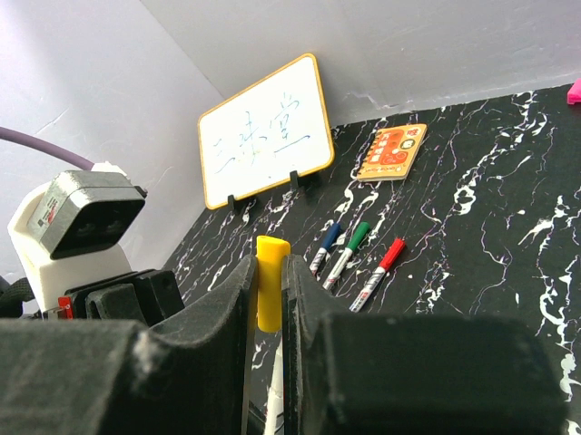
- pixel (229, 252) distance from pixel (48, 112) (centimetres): 40.8
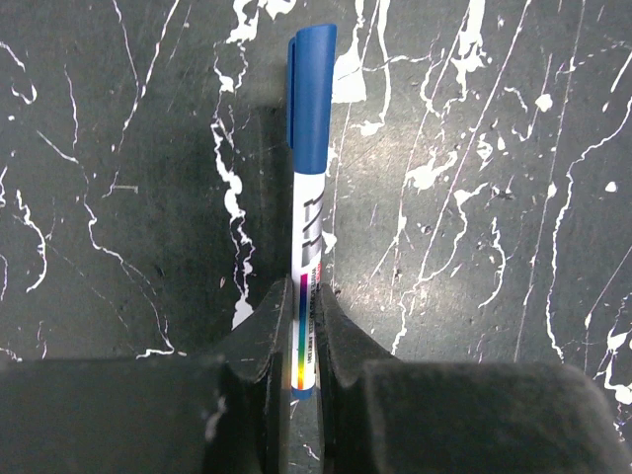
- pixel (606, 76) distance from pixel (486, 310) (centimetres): 10.6
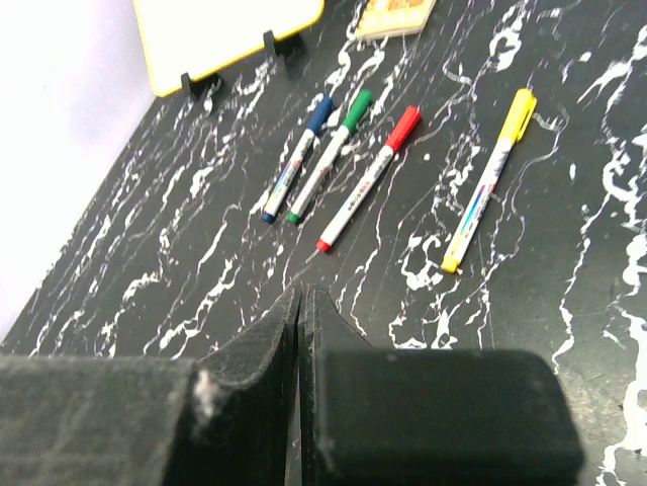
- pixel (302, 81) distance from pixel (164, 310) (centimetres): 29.3
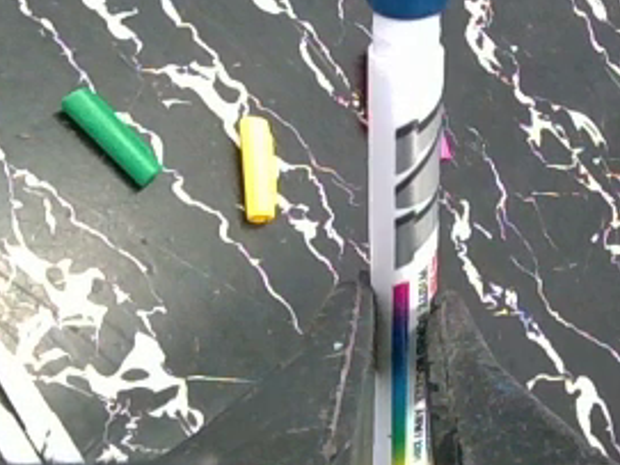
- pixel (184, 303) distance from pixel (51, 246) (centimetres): 5.1
